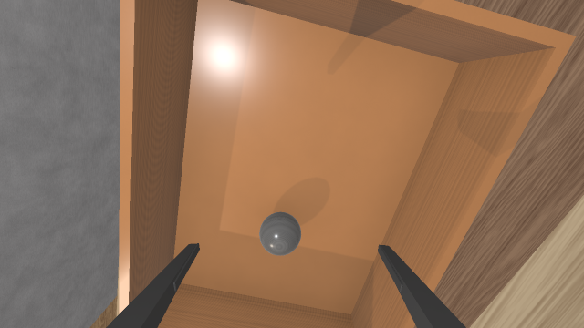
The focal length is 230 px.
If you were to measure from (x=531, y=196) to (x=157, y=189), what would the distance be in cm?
35.1

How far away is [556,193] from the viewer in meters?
0.229

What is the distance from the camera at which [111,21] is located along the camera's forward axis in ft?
1.895

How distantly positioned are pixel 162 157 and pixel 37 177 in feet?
1.815

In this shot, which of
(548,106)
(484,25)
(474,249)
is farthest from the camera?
(474,249)

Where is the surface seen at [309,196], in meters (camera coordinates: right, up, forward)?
(0.018, -0.032, 0.227)

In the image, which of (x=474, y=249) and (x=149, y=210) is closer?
(x=149, y=210)

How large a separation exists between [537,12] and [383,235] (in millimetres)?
226

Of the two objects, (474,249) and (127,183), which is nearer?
(127,183)

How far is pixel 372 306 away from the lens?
0.233 metres

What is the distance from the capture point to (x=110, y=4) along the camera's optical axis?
0.562 metres

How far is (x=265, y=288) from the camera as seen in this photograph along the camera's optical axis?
264 millimetres

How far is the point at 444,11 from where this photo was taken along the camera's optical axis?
0.375 ft

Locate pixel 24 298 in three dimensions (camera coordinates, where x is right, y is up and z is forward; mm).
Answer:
(-629, -316, 536)

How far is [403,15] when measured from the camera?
12.6cm

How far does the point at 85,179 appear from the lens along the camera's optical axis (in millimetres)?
624

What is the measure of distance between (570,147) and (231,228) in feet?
1.103
